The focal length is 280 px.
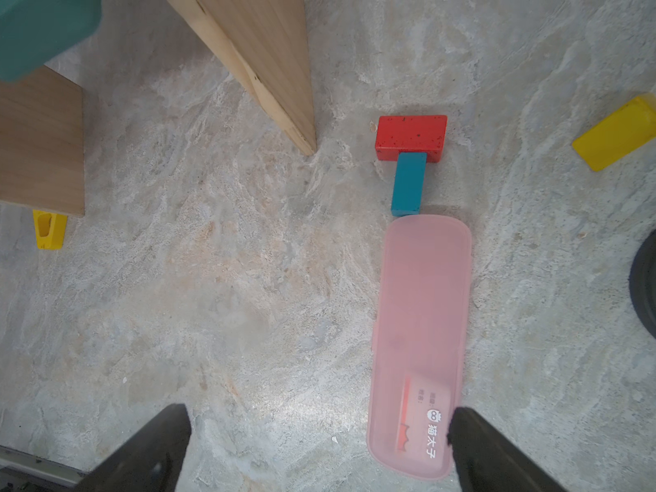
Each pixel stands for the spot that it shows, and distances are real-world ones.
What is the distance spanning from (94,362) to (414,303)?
1.529ft

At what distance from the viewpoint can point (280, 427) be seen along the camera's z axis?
0.297 m

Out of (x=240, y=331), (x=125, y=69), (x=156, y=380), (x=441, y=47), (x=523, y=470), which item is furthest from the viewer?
(x=125, y=69)

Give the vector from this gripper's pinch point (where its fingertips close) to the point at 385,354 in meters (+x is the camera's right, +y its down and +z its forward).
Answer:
(0.056, 0.042, 0.167)

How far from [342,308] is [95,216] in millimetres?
408

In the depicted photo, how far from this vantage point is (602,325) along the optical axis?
225mm

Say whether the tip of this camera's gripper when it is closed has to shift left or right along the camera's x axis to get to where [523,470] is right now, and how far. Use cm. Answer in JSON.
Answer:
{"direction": "right", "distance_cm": 5.0}

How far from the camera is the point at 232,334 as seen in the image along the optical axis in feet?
1.065

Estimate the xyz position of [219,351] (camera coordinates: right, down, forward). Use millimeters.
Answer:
(-133, 121, 328)

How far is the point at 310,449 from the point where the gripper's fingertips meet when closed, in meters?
0.244

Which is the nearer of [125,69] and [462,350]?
[462,350]

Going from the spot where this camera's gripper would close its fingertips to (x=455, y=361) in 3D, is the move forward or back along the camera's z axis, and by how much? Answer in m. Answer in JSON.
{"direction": "forward", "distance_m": 0.150}

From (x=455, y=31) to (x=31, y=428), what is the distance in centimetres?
79.7

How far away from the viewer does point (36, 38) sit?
4.12 inches

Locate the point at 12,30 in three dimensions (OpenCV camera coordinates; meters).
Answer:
(-0.116, -0.074, 0.100)

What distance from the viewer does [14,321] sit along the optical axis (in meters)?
0.465

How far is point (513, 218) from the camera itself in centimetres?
25.0

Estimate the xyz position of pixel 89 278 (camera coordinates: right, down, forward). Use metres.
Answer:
(-0.368, 0.047, 0.410)

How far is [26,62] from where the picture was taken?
0.113 meters

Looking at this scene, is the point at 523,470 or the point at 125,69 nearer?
the point at 523,470

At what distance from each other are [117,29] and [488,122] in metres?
0.542

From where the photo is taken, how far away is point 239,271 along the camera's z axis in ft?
1.078

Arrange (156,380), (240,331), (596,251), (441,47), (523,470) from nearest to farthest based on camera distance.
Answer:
(523,470) → (596,251) → (441,47) → (240,331) → (156,380)

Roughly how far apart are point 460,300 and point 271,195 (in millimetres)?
223

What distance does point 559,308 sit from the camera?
9.22 inches

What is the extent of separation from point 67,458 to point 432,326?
572mm

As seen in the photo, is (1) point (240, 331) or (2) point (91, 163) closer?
(1) point (240, 331)
